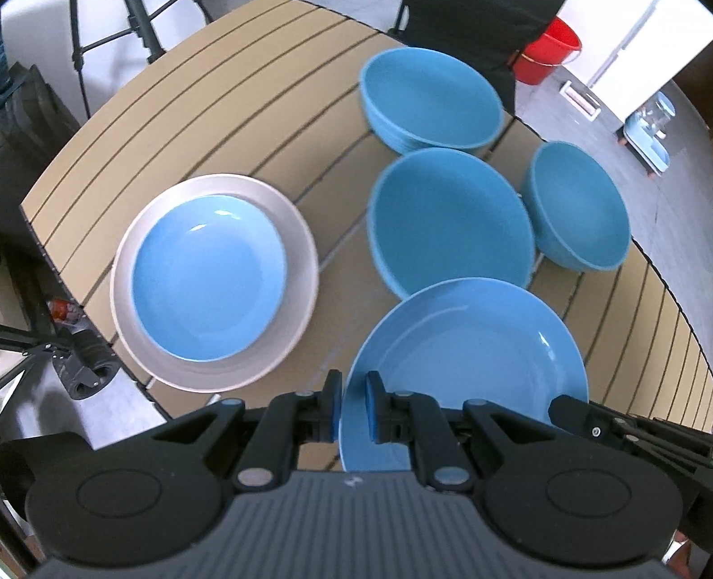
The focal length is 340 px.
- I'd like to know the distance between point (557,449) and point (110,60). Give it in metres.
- 1.108 metres
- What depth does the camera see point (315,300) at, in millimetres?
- 260 millimetres
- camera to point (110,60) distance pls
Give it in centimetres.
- 57.2 centimetres
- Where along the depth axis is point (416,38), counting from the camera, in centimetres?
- 64.2 centimetres
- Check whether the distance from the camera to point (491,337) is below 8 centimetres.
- no
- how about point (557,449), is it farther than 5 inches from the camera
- no
